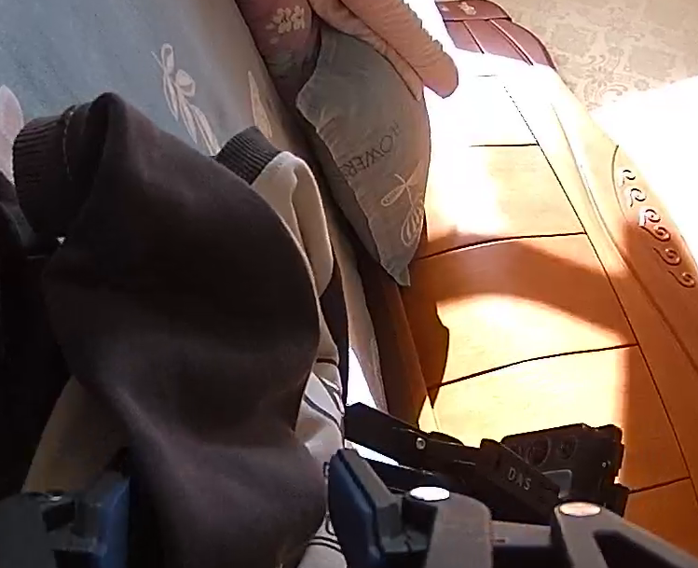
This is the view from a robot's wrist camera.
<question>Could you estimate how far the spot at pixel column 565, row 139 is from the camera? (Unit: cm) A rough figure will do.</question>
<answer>147 cm</answer>
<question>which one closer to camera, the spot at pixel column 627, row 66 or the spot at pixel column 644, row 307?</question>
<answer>The spot at pixel column 644, row 307</answer>
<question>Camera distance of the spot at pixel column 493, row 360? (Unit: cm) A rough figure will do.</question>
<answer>113 cm</answer>
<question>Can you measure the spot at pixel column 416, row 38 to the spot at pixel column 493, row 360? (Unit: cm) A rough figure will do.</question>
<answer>54 cm</answer>
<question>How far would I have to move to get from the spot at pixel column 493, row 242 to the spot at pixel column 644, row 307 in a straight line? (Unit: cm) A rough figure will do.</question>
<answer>31 cm</answer>
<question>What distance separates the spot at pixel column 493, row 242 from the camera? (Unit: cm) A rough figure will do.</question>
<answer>128 cm</answer>
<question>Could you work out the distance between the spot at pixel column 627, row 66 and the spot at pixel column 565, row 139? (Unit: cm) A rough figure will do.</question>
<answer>41 cm</answer>
